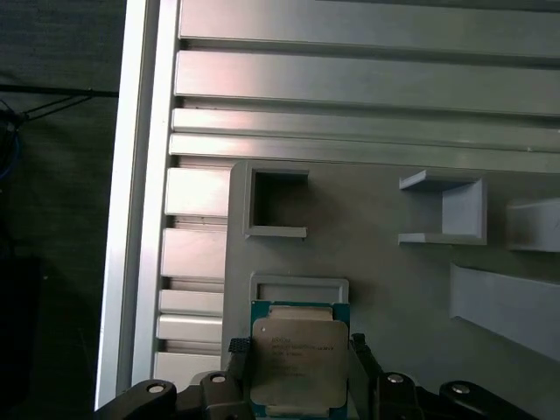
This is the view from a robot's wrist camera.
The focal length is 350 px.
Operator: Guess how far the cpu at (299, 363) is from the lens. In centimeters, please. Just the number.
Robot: 15.1
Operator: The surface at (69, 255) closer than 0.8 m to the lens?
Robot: no
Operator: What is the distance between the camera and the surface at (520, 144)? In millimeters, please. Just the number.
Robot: 227
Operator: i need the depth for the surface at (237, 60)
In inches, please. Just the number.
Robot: 9.1
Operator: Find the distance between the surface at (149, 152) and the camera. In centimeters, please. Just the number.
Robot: 22.9
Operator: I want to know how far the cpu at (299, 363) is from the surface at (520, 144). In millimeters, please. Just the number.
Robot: 202
